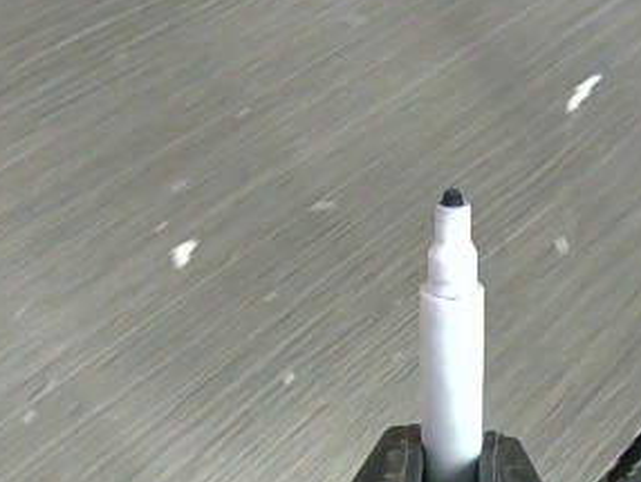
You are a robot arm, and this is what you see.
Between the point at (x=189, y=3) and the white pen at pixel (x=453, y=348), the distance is 30 centimeters.
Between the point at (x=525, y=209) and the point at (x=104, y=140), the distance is 19 centimeters.
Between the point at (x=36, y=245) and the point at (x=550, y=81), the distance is 26 centimeters.
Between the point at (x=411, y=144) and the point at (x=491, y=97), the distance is 6 centimeters.
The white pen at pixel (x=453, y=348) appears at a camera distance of 12 centimeters.
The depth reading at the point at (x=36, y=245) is 33 centimeters.
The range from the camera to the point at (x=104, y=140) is 36 centimeters.
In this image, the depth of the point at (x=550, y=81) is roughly 46 centimeters.
